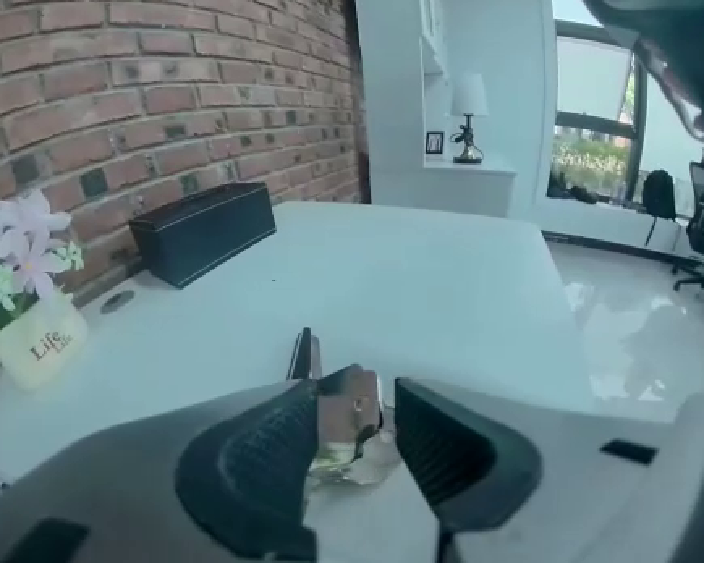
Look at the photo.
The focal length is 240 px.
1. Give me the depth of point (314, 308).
~251 mm
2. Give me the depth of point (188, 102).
~351 mm
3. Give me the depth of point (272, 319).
~240 mm
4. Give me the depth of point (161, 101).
~305 mm
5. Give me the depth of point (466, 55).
~1276 mm
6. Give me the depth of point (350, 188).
~1005 mm
